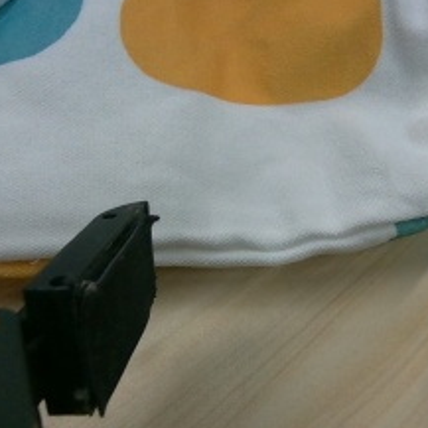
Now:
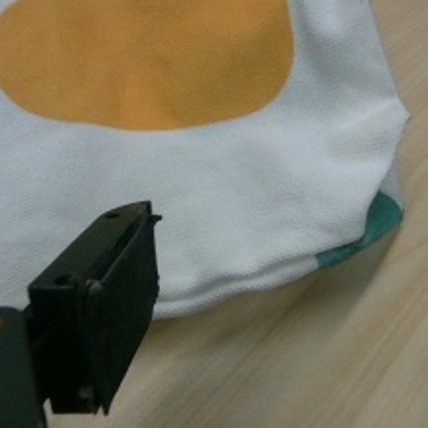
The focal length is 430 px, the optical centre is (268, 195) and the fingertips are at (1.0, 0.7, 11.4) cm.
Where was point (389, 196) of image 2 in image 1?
out of view
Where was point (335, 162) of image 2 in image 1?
[416, 144]
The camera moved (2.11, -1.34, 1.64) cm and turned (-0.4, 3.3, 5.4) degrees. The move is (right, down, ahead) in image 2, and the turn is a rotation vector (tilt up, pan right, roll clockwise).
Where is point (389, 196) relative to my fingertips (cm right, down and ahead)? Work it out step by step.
Same point in image 1: out of view, so can't triangulate
Depth by eye ≈ 17.5 cm
Right of the camera = (x - centre x) × depth / focal length = (389 - 268) × 17.5 / 430 = 4.9 cm
Down from the camera = (y - centre y) × depth / focal length = (196 - 195) × 17.5 / 430 = 0.0 cm
From the fingertips = (right, down, depth) - fingertips = (4.9, 0.0, 17.5) - (1.0, 0.7, 11.4) = (3.9, -0.7, 6.1) cm
If I closed now, would that point be between the fingertips? no
